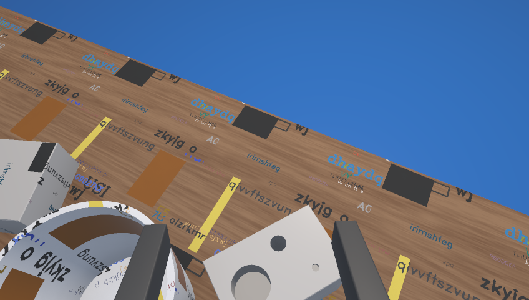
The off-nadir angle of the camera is 31°.
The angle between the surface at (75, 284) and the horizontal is 84°.
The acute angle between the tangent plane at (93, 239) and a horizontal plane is 85°.
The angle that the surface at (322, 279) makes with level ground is 0°.
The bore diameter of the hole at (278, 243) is 1.2 cm.
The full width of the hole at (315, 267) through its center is 0.5 cm.
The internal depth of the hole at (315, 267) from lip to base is 0.3 cm.
